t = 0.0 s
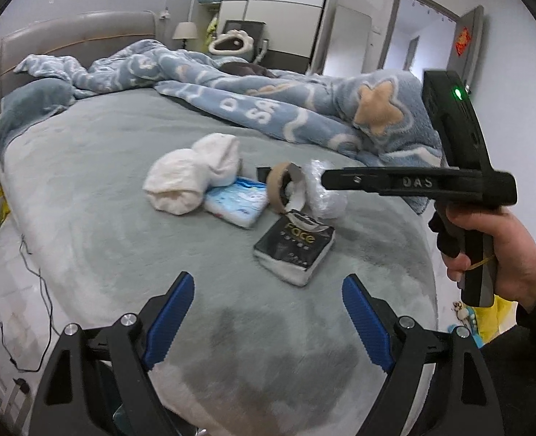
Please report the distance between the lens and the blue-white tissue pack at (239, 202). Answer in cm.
23.0 centimeters.
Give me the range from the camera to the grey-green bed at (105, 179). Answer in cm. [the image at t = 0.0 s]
24.6 centimeters.
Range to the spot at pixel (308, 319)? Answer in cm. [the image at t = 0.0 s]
16.3 centimeters.
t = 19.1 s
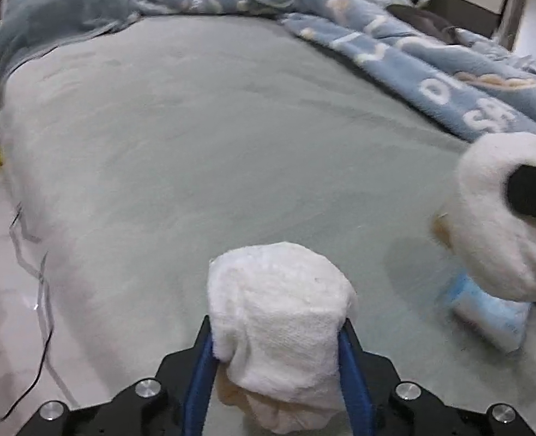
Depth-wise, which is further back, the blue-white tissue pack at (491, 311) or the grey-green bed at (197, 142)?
The grey-green bed.
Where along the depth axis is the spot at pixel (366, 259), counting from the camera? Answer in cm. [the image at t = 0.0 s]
21.7 centimeters.
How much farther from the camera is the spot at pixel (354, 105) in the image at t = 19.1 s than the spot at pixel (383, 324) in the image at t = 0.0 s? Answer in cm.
31.5 centimeters.
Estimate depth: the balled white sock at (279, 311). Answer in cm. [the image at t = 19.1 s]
10.3 centimeters.
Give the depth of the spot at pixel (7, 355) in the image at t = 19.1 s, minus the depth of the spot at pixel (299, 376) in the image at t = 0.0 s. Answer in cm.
37.5 centimeters.
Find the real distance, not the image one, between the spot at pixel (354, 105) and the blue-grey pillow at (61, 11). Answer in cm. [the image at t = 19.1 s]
75.5 centimeters.
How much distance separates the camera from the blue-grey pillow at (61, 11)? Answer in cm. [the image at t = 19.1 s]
59.6 centimeters.
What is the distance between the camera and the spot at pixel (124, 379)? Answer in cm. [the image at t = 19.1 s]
18.3 centimeters.
